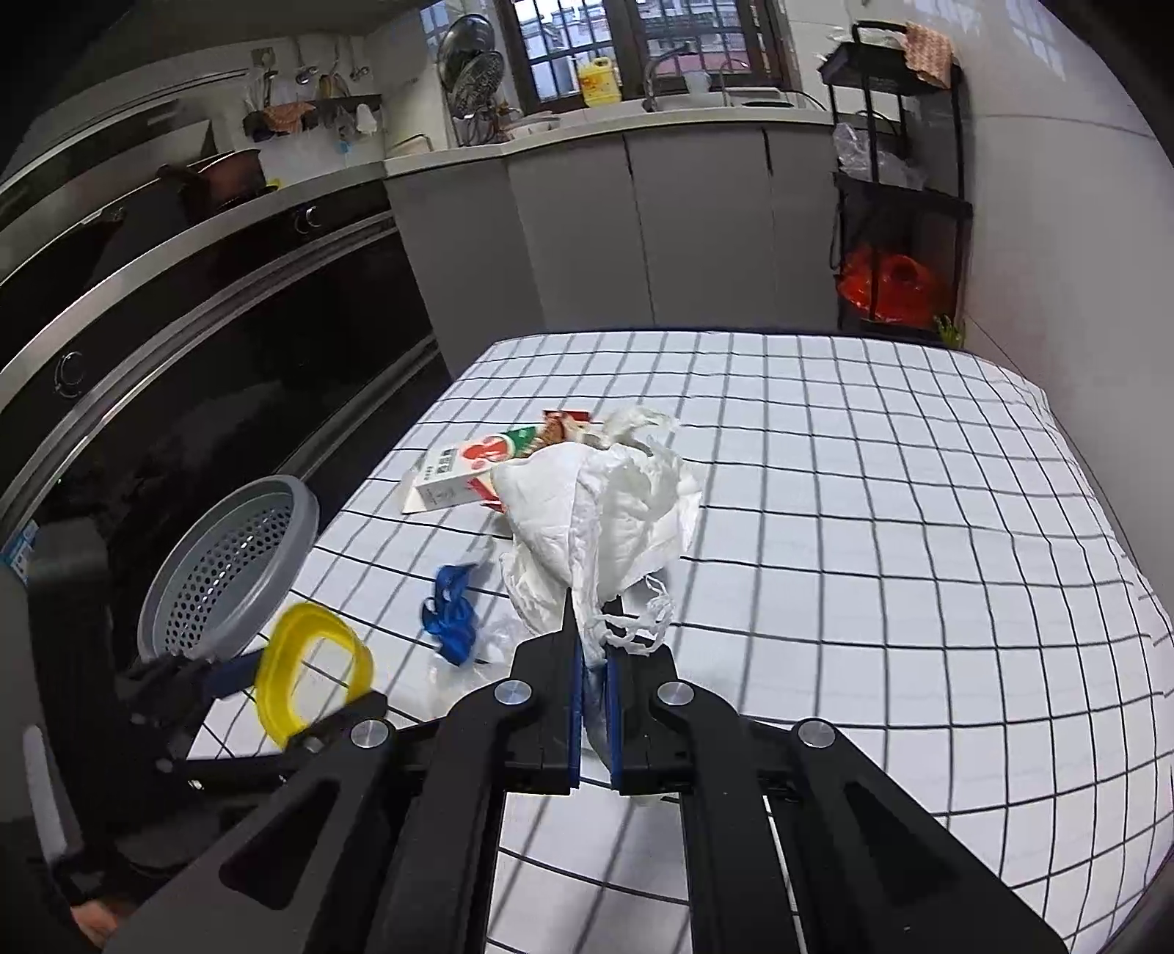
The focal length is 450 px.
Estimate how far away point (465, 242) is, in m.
0.937
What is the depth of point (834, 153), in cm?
72.0
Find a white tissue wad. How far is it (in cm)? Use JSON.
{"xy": [596, 521], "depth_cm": 11.5}
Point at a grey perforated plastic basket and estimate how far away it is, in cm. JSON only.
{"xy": [230, 571], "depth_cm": 44.0}
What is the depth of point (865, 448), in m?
0.313
